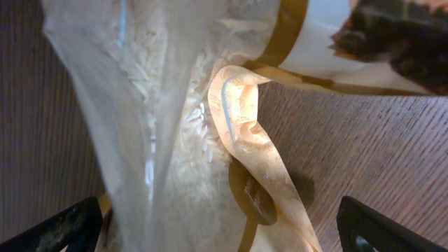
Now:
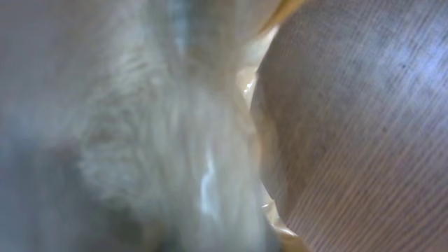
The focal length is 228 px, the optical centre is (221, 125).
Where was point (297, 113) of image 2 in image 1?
[356, 133]
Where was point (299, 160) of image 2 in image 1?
[355, 177]
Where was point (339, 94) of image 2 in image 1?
[401, 116]
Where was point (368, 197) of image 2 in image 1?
[427, 219]
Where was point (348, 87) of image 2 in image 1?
[411, 110]
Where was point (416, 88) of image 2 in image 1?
out of view
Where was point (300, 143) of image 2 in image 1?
[357, 161]
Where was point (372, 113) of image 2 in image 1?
[434, 135]
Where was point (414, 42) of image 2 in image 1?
out of view
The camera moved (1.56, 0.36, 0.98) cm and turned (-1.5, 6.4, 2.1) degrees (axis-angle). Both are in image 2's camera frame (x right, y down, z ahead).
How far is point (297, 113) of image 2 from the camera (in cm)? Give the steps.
Match in image 1: (356, 133)
Lens distortion: small
Without the rotation = (356, 133) rotated by (1.5, -6.4, -2.1) degrees = (324, 123)
Shift in x = 324 - 297 = 27 px
Pixels from centre = 324 - 221 = 103 px
Depth = (focal length · move right - pixels from centre · move ahead) / shift = (228 · 1.56 - 103 · 0.98) / 27 = (355.68 - 100.94) / 27 = 254.74 / 27 = 9.4 cm
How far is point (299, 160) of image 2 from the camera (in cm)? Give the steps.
Match in image 1: (355, 177)
Lens distortion: small
Without the rotation = (355, 177) rotated by (1.5, -6.4, -2.1) degrees = (324, 164)
Shift in x = 324 - 299 = 25 px
Pixels from centre = 324 - 221 = 103 px
Depth = (focal length · move right - pixels from centre · move ahead) / shift = (228 · 1.56 - 103 · 0.98) / 25 = (355.68 - 100.94) / 25 = 254.74 / 25 = 10.2 cm
